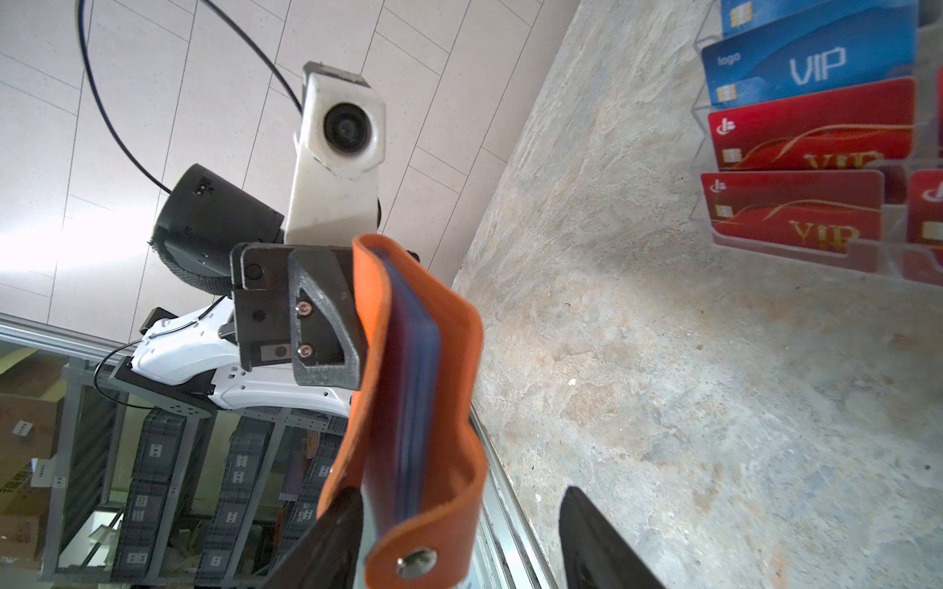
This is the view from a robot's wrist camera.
From the camera's view, is the red credit card @ (836, 129) to the left of my hand? (yes/no)
no
Please indicate whether the robot's gripper is to the left or right of the blue card @ (843, 43) in the image.
left
Based on this camera view, which vertical direction (down or up) increases the gripper's clearance from the red credit card @ (836, 129)?
down
Would the fingertips end up beyond the blue card @ (843, 43) if the gripper moved forward exactly 6 cm? (yes/no)
no
